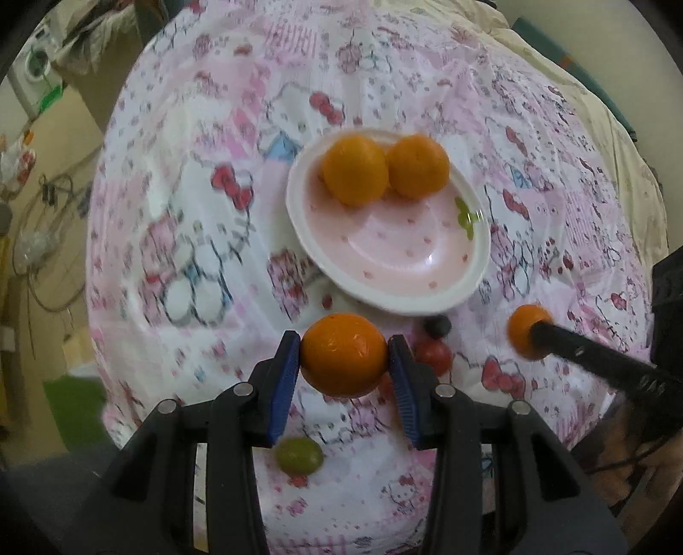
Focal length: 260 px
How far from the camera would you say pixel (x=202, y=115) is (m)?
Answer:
About 0.196 m.
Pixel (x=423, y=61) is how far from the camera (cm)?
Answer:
34.1 cm, roughly.
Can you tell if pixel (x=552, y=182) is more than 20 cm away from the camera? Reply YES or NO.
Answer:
YES
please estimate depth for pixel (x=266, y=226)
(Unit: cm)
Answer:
The depth is 19.9 cm.
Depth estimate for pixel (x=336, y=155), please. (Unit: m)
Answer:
It's 0.196 m away.
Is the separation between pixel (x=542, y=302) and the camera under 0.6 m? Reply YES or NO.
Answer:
YES
